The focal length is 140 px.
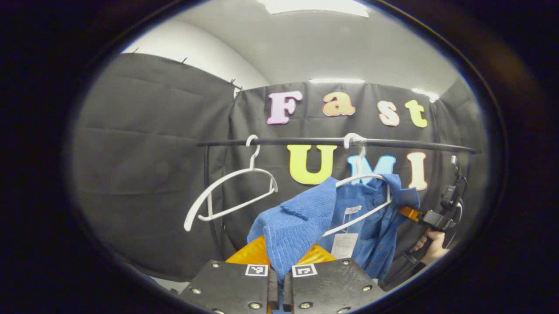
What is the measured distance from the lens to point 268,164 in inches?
39.23

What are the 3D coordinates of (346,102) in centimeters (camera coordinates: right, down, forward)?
(55.1, -52.7, 95.7)

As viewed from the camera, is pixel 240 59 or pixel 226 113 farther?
pixel 240 59

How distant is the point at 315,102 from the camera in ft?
3.432

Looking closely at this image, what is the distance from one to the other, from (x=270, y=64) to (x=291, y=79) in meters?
0.613

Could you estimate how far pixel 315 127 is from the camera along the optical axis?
1.008m

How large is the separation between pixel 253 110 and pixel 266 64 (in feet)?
6.436

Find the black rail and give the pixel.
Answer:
(332, 142)

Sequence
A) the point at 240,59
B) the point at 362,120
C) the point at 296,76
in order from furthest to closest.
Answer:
the point at 296,76, the point at 240,59, the point at 362,120

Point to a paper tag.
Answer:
(343, 245)

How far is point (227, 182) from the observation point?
3.435 ft

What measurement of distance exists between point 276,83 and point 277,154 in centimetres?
271.1

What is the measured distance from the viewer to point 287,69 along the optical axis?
7.598 ft

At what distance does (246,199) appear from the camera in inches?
37.94

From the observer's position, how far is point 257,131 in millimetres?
1149

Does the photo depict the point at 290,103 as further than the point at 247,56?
No

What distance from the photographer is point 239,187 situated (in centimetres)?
100.5

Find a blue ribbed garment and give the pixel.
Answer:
[301,222]

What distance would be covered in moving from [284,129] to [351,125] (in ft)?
1.703

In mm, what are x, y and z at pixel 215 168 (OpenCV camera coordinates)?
(-517, 92, 1042)

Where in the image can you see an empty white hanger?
[231,194]
